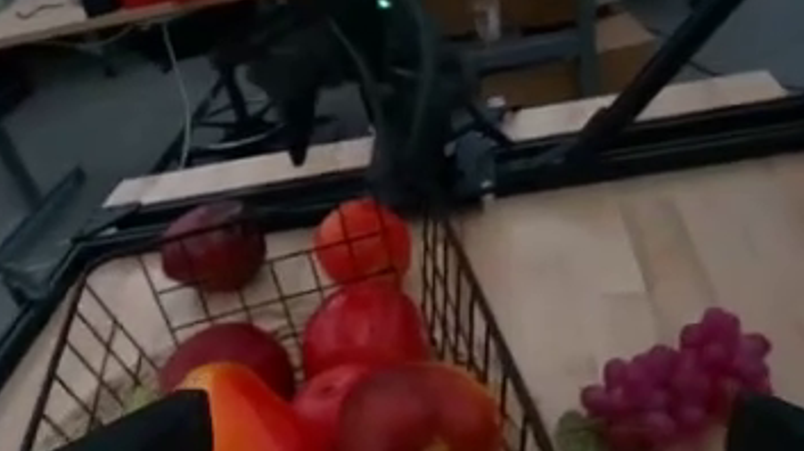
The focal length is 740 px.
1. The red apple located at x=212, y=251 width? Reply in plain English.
A gripper closing on the red apple located at x=212, y=251 needs an opening of about 8.9 centimetres.
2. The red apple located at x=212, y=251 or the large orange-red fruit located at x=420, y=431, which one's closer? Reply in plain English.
Of the large orange-red fruit located at x=420, y=431 and the red apple located at x=212, y=251, the shallower in depth is the large orange-red fruit.
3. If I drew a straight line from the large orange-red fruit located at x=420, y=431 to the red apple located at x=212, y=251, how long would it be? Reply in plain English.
The straight-line distance between the large orange-red fruit located at x=420, y=431 and the red apple located at x=212, y=251 is 38.5 centimetres.
